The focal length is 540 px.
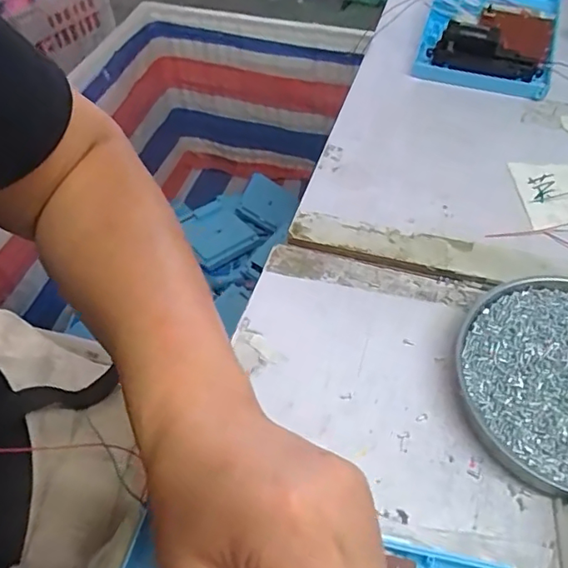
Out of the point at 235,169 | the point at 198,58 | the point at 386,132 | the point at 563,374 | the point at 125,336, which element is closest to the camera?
the point at 125,336

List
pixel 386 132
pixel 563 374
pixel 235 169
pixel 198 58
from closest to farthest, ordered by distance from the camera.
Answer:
pixel 563 374 → pixel 386 132 → pixel 198 58 → pixel 235 169

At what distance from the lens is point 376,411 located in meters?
0.317

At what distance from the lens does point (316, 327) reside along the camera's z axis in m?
0.357

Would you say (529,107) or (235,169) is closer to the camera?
(529,107)

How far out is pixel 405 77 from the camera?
522 mm

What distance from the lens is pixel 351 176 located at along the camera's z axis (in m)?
0.433

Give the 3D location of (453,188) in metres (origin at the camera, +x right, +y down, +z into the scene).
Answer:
(0.136, -0.076, 0.415)

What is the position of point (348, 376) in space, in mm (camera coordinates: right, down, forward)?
(40, 57, 331)

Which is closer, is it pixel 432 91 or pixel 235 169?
pixel 432 91

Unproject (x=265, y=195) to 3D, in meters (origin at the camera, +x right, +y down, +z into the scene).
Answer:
(-0.043, -0.218, 1.314)

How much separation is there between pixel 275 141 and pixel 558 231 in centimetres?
103.0

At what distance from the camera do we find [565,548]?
0.264m

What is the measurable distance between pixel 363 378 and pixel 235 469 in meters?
0.155

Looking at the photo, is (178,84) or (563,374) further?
(178,84)

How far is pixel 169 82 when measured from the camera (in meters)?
1.295

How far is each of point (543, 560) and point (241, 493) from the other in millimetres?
149

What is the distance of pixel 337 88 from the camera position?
46.00 inches

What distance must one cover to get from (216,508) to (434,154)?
1.144 feet

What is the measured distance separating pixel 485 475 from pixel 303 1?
209.1 centimetres

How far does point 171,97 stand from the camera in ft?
4.339

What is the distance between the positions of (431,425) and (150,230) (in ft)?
0.651

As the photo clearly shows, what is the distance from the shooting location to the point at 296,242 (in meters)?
0.394
